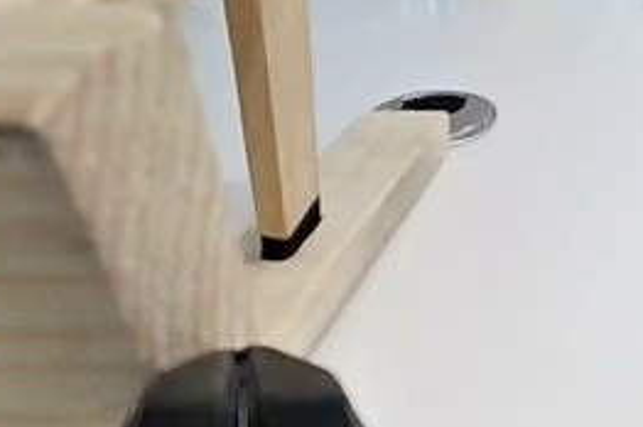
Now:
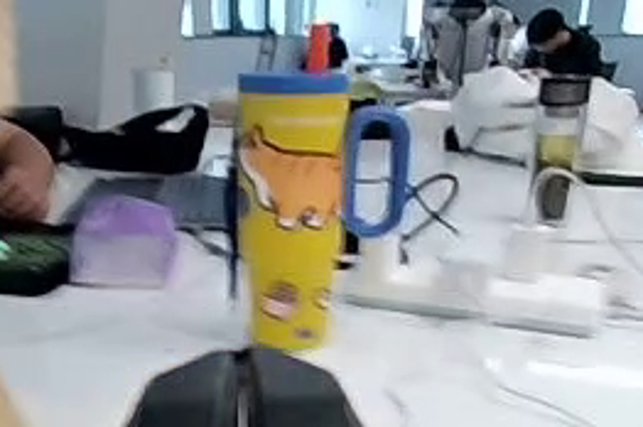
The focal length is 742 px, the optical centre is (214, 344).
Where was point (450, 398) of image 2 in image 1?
out of view
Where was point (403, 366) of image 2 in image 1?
out of view
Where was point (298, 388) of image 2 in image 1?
on the gripper
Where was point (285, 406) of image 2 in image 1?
on the gripper
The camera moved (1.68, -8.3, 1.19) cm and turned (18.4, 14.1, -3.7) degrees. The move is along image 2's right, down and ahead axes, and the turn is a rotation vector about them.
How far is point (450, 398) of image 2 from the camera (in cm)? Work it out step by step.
Same point in image 1: out of view, so can't triangulate
Depth ≈ 52.1 cm
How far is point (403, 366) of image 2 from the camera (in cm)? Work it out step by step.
Same point in image 1: out of view, so can't triangulate
Depth ≈ 57.4 cm
